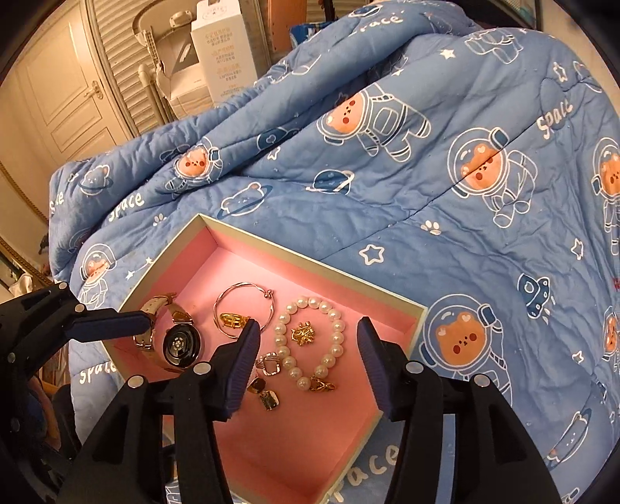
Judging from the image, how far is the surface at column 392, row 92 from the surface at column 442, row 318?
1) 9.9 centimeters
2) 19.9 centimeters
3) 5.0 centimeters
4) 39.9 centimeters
2) 19.9 centimeters
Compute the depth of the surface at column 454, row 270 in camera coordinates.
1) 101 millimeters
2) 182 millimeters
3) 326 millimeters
2) 182 millimeters
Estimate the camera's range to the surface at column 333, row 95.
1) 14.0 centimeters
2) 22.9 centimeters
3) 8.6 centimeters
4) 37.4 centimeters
2) 22.9 centimeters
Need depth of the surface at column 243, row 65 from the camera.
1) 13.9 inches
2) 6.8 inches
1) 13.9 inches
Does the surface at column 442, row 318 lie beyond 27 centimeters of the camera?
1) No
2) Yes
1) No
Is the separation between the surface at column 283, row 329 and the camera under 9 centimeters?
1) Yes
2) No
2) No
